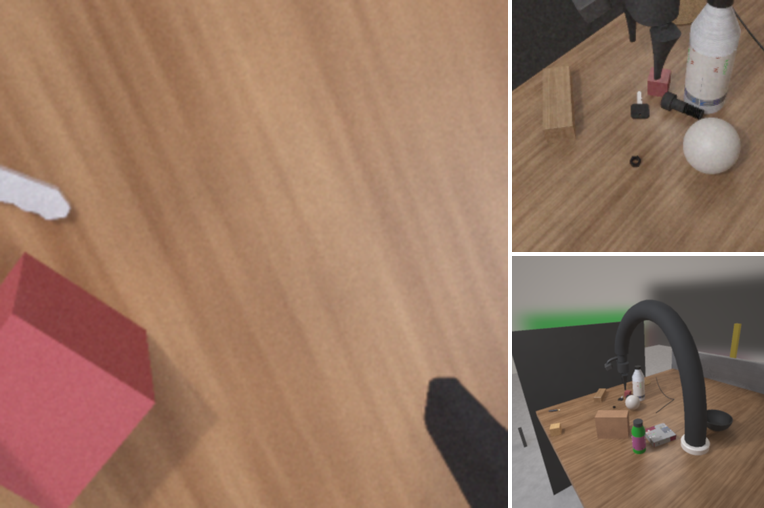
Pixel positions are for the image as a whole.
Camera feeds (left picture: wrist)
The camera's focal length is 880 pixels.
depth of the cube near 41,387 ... 14.2 centimetres.
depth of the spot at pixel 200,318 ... 17.4 centimetres.
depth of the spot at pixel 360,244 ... 17.4 centimetres.
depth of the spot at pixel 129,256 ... 16.7 centimetres.
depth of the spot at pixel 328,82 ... 16.2 centimetres.
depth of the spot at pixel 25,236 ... 16.2 centimetres.
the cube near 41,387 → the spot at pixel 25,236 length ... 3.3 centimetres.
